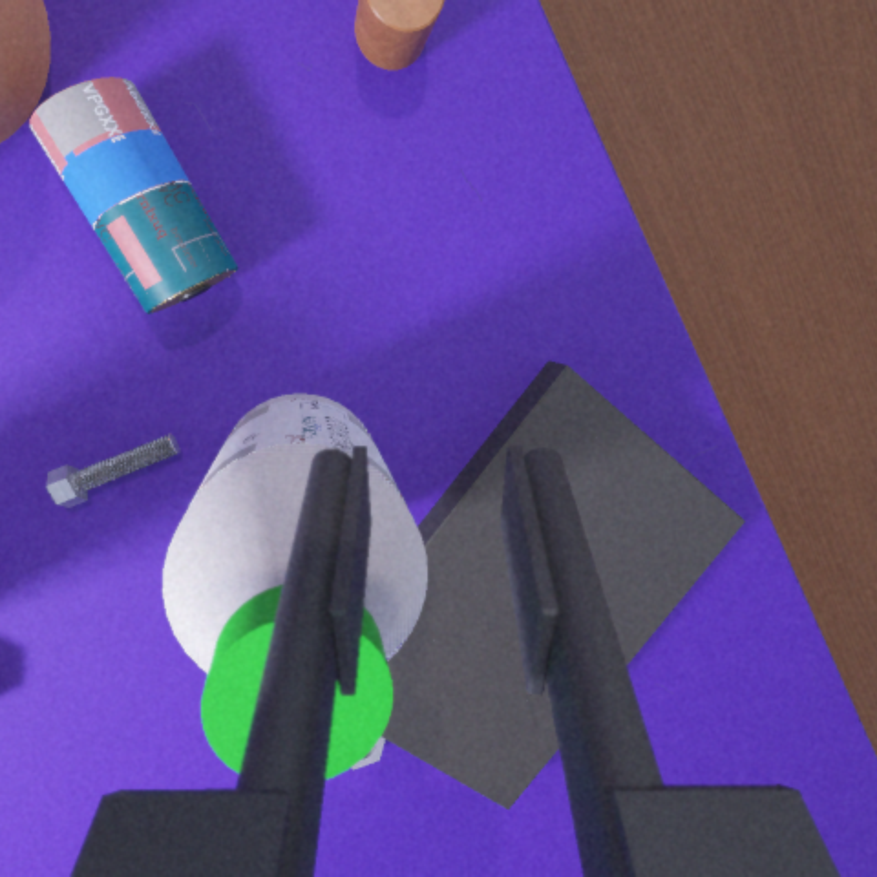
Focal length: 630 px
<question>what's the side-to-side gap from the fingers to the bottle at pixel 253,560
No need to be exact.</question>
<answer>3cm left, approximately.</answer>
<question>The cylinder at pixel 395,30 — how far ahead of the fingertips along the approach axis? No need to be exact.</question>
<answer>14cm ahead.</answer>
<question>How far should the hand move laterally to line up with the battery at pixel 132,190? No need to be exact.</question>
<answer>Estimate: 9cm left.</answer>
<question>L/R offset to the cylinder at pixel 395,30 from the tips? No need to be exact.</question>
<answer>I'd say 1cm left.</answer>
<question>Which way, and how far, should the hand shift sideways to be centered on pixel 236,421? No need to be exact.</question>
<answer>From here, 7cm left.</answer>
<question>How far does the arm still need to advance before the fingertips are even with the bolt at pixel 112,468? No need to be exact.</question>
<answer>9cm along the approach axis.</answer>
